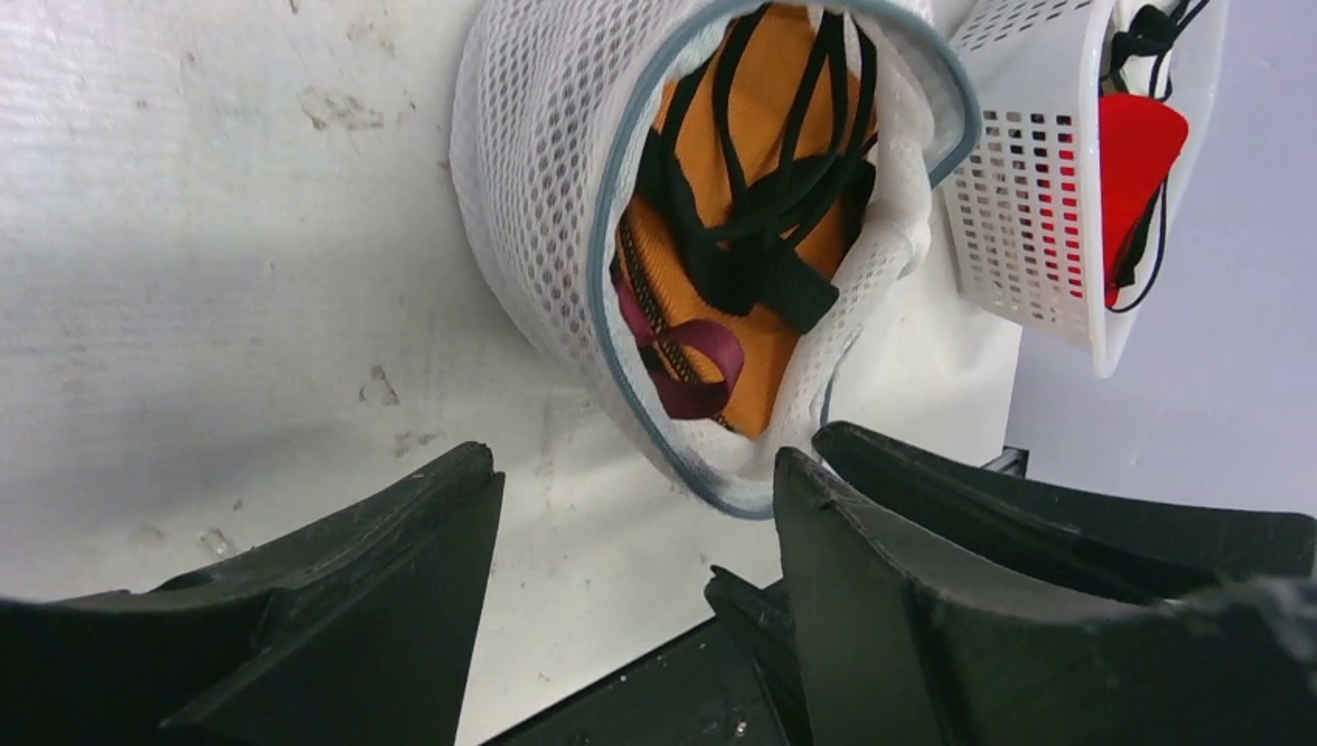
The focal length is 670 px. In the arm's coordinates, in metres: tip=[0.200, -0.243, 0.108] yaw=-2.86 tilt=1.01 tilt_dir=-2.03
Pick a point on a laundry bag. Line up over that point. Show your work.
Laundry bag: at (578, 66)
Going straight down, the gripper lands at: (418, 389)
Gap right in the image: about -0.002 m
Gap up in the image: about 0.082 m
Image right, in the arm's axes = (cos(yaw), sin(yaw)) = (cos(-2.86), sin(-2.86)) = (-0.961, -0.278)
Image up, in the arm's axes = (-sin(yaw), cos(yaw)) = (0.278, -0.961)
Move = gap right * image right + gap up * image up = -0.002 * (-0.961, -0.278) + 0.082 * (0.278, -0.961) = (0.025, -0.078) m
New position = tip + move = (0.200, -0.243) + (0.025, -0.078) = (0.225, -0.321) m
Distance to move = sqrt(0.025^2 + (-0.078)^2) = 0.082 m
Lined up already (within 0.02 m)? 0.082 >= 0.02, so no
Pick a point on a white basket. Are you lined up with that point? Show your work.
White basket: at (1022, 193)
Going straight down, the gripper lands at: (418, 389)
Gap right in the image: about 0.349 m
Gap up in the image: about 0.075 m
Image right, in the arm's axes = (cos(yaw), sin(yaw)) = (cos(-2.86), sin(-2.86)) = (-0.961, -0.278)
Image up, in the arm's axes = (-sin(yaw), cos(yaw)) = (0.278, -0.961)
Move = gap right * image right + gap up * image up = 0.349 * (-0.961, -0.278) + 0.075 * (0.278, -0.961) = (-0.315, -0.169) m
New position = tip + move = (0.200, -0.243) + (-0.315, -0.169) = (-0.115, -0.412) m
Distance to move = sqrt((-0.315)^2 + (-0.169)^2) = 0.357 m
Lined up (within 0.02 m)? 0.357 >= 0.02, so no
